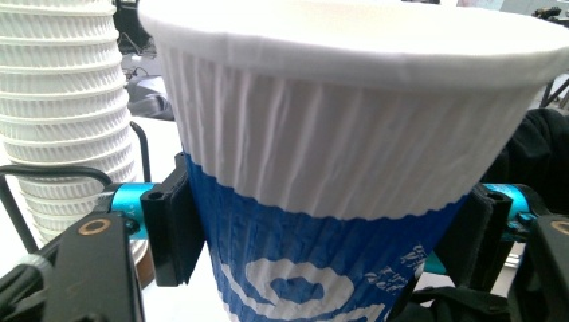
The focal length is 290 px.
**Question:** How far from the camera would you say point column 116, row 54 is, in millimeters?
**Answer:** 190 millimeters

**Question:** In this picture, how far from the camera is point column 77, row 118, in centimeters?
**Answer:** 17.6 centimeters

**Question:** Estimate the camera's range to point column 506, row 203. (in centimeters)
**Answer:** 6.9 centimeters

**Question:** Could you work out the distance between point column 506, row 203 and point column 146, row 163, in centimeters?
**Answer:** 26.5 centimeters

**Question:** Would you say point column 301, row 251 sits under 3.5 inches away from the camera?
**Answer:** Yes

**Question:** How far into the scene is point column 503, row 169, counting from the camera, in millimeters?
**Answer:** 313 millimeters

